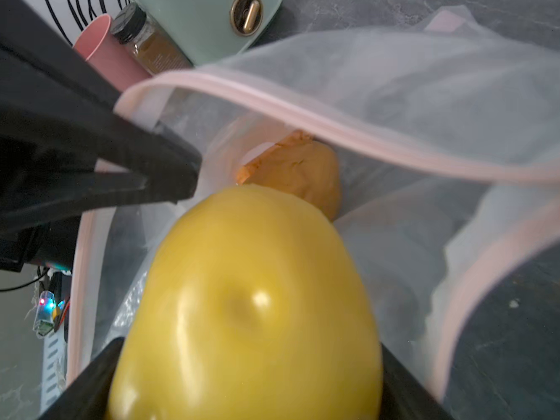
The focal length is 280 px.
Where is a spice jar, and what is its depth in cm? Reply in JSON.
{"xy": [150, 45], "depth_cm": 31.8}
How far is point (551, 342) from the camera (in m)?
0.14
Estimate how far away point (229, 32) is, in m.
0.30
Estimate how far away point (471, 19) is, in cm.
22.0
